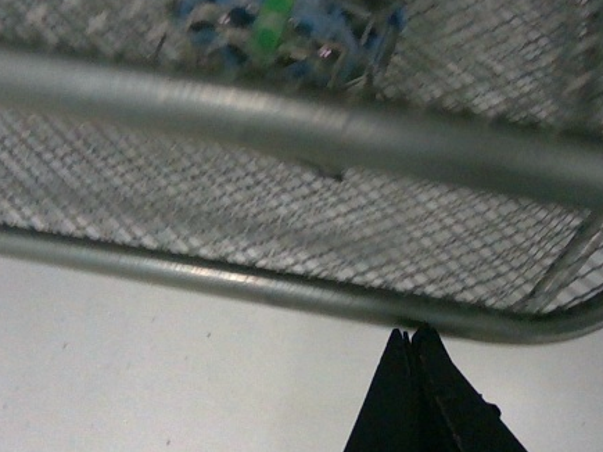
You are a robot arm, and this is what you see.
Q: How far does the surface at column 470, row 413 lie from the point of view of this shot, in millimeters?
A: I'd estimate 74 millimeters.
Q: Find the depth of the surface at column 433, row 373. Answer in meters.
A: About 0.083 meters.
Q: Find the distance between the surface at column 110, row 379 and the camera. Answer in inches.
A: 8.3 inches or so.
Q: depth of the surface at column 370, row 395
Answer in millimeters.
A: 80 millimeters from the camera.
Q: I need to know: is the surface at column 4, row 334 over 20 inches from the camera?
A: Nope
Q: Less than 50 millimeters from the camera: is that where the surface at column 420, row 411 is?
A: Nope
